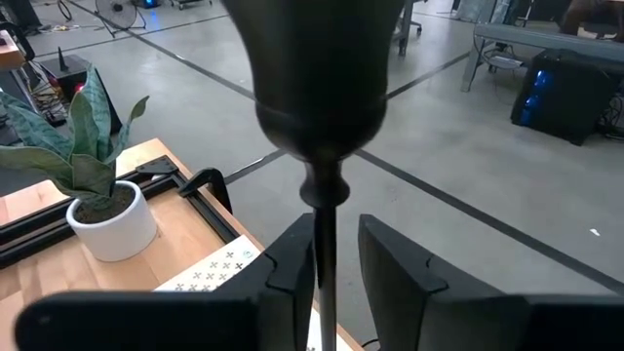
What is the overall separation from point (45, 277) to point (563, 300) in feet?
1.891

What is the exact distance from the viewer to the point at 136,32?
4.597m

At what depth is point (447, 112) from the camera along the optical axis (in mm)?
2475

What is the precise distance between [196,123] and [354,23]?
102.66 inches

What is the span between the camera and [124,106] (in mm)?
2762

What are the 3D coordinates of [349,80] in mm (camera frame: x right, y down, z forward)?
(8, -20, 68)

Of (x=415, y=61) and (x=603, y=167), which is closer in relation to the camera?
(x=603, y=167)

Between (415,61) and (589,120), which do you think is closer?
(589,120)

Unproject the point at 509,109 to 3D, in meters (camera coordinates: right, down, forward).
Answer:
(1.559, -0.507, 2.469)

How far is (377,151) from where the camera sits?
211.5 cm

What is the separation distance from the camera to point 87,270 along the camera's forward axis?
17.33 inches

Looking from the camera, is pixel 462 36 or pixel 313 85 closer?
pixel 313 85

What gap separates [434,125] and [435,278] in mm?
2474

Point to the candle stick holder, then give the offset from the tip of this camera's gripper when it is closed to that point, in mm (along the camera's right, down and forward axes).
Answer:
[322, 107], offset (-8, -33, -41)

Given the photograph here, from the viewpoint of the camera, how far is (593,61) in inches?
75.38

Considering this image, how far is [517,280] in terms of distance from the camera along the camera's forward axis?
1340mm

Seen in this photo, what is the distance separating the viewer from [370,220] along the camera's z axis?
98mm

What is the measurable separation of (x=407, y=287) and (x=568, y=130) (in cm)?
266.3
